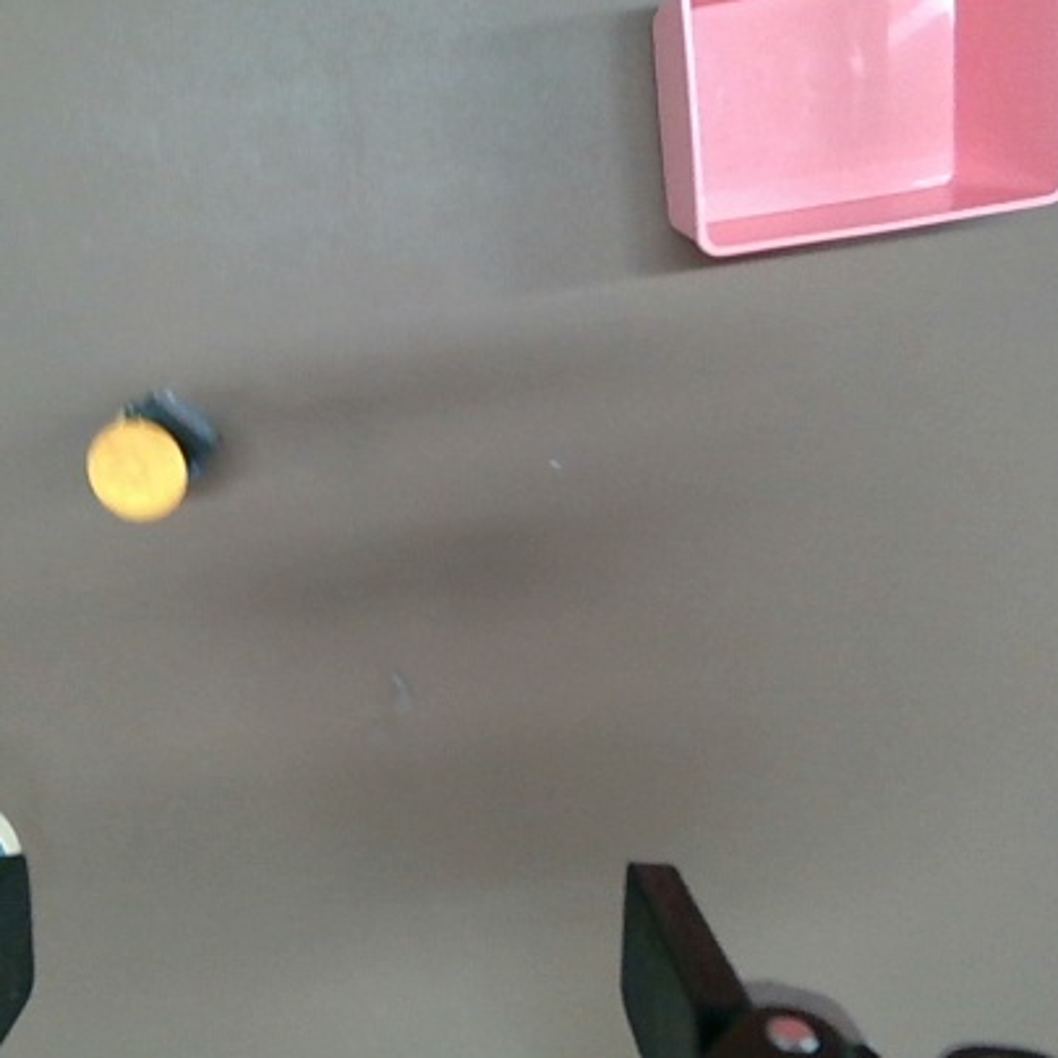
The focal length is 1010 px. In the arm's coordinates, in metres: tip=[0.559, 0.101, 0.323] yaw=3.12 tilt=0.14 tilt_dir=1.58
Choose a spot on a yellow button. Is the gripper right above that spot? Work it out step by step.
Yellow button: at (139, 466)
Spot straight below the gripper: (370, 473)
Offset right in the picture ≈ -0.090 m
Offset up in the picture ≈ 0.021 m
Picture right, in the arm's axes = (cos(yaw), sin(yaw)) = (cos(3.12), sin(3.12)) = (-1.000, 0.022)
Picture up, in the arm's axes = (-sin(yaw), cos(yaw)) = (-0.022, -1.000)
Move = offset right · picture right + offset up · picture up = -0.090 · (-1.000, 0.022) + 0.021 · (-0.022, -1.000) = (0.090, -0.023) m
Goal = tip + move = (0.559, 0.101) + (0.090, -0.023) = (0.649, 0.078) m
Distance to move = √(0.090² + (-0.023)²) = 0.093 m
Lined up (within 0.02 m)? 0.093 ≥ 0.02, so no
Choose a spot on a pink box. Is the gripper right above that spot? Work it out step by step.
Pink box: at (871, 74)
Spot straight below the gripper: (370, 473)
Offset right in the picture ≈ 0.220 m
Offset up in the picture ≈ 0.177 m
Picture right, in the arm's axes = (cos(yaw), sin(yaw)) = (cos(3.12), sin(3.12)) = (-1.000, 0.022)
Picture up, in the arm's axes = (-sin(yaw), cos(yaw)) = (-0.022, -1.000)
Move = offset right · picture right + offset up · picture up = 0.220 · (-1.000, 0.022) + 0.177 · (-0.022, -1.000) = (-0.224, -0.172) m
Goal = tip + move = (0.559, 0.101) + (-0.224, -0.172) = (0.335, -0.071) m
Distance to move = √((-0.224)² + (-0.172)²) = 0.282 m
Lined up (within 0.02 m)? 0.282 ≥ 0.02, so no
